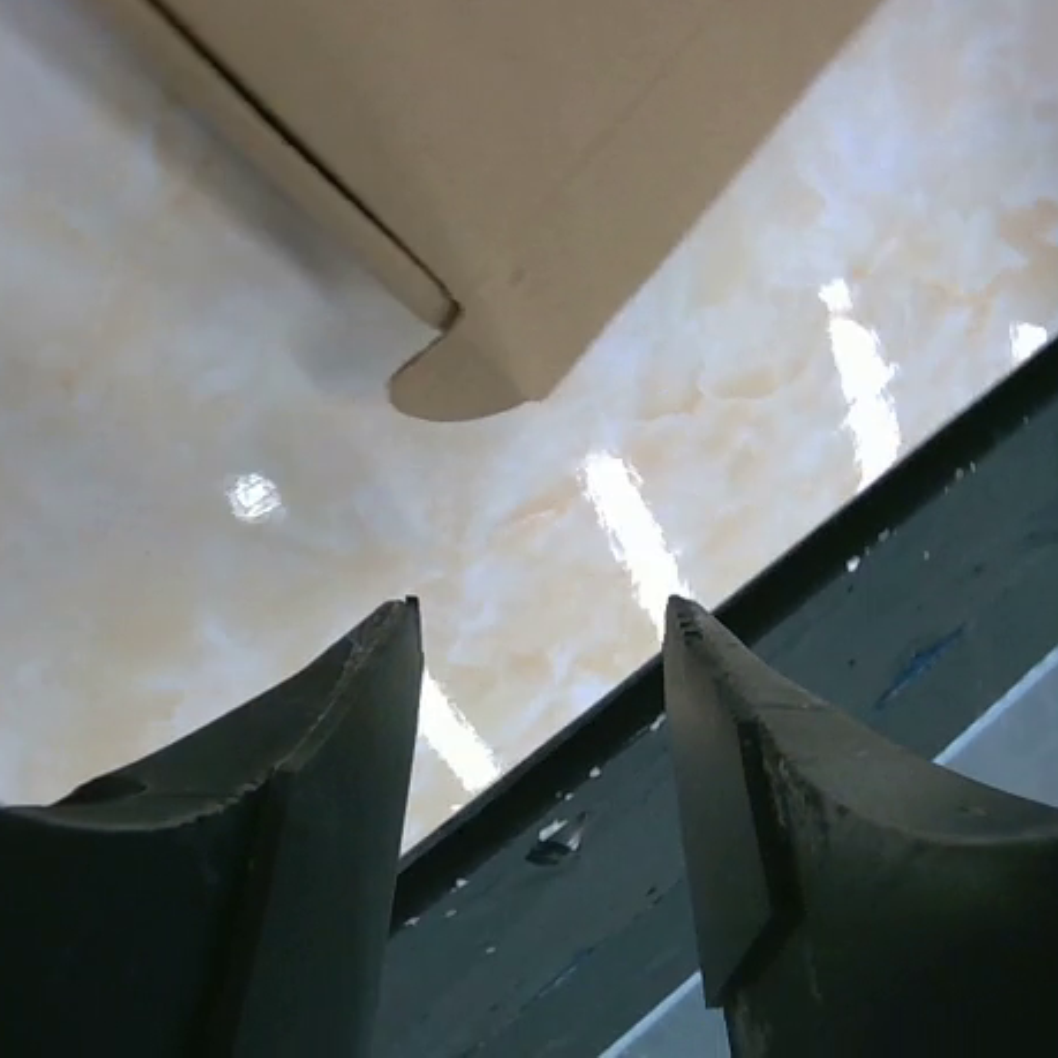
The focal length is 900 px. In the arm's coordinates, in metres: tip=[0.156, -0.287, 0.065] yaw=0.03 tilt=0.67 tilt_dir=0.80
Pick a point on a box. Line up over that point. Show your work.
Box: pixel (475, 114)
Where the gripper would land: (415, 507)
Offset right in the image ~ 0.001 m
Offset up in the image ~ 0.078 m
Image right, in the arm's axes = (cos(yaw), sin(yaw)) = (cos(0.03), sin(0.03)) = (1.000, 0.030)
Image up, in the arm's axes = (-sin(yaw), cos(yaw)) = (-0.030, 1.000)
Move = offset right * image right + offset up * image up = 0.001 * (1.000, 0.030) + 0.078 * (-0.030, 1.000) = (-0.001, 0.078) m
Target = tip + move = (0.156, -0.287) + (-0.001, 0.078) = (0.155, -0.209) m
Length of the move = sqrt((-0.001)**2 + 0.078**2) = 0.078 m
Already lined up (within 0.02 m)? 0.078 >= 0.02, so no
